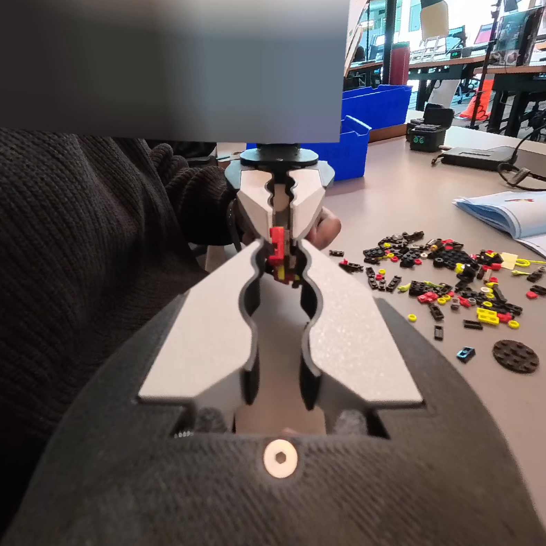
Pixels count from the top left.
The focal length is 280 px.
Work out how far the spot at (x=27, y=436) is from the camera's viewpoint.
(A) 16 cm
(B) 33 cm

A

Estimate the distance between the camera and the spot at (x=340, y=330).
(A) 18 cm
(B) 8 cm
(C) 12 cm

B

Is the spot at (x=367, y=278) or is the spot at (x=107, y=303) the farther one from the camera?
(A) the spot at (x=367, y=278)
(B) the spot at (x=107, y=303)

A

